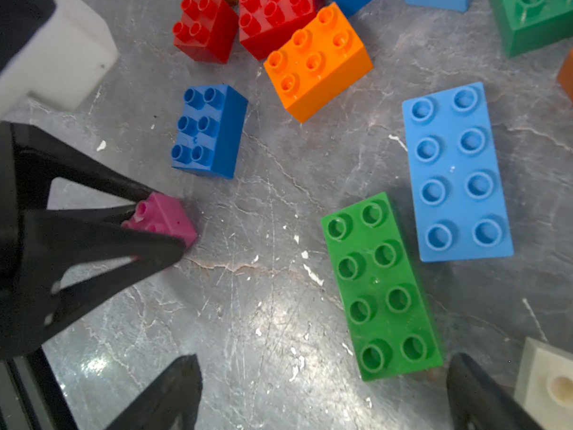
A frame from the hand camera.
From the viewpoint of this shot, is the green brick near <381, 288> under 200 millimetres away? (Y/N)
Y
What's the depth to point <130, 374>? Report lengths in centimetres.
21.5 centimetres
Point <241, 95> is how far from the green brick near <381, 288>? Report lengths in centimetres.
13.4 centimetres
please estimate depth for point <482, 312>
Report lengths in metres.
0.123 metres
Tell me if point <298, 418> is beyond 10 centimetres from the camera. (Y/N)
Y
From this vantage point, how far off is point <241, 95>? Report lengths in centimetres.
19.3 centimetres
